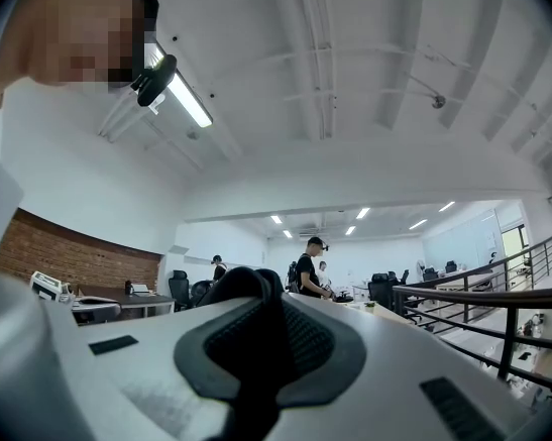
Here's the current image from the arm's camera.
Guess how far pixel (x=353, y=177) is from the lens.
about 2.07 m

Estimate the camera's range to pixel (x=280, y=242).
about 6.40 m

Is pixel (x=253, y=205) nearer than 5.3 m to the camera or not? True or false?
true

